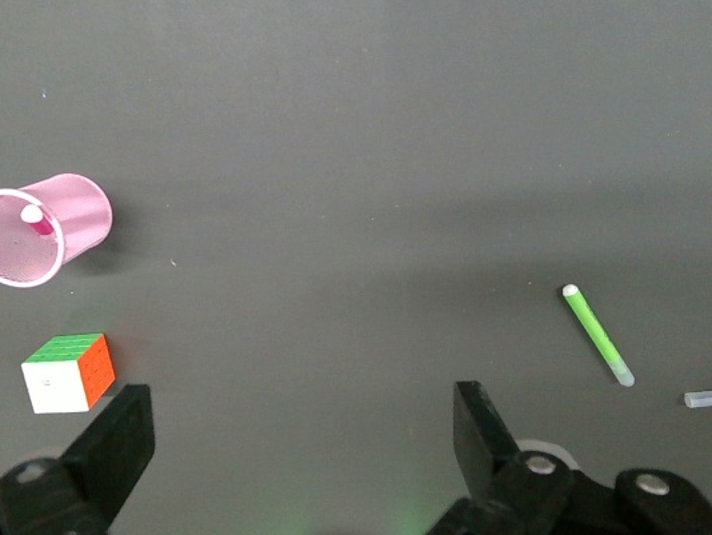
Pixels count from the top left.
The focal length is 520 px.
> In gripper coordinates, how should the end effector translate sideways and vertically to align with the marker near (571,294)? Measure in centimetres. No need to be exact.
right: 25 centimeters, down: 4 centimeters
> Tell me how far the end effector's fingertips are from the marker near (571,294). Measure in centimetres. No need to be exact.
43 centimeters
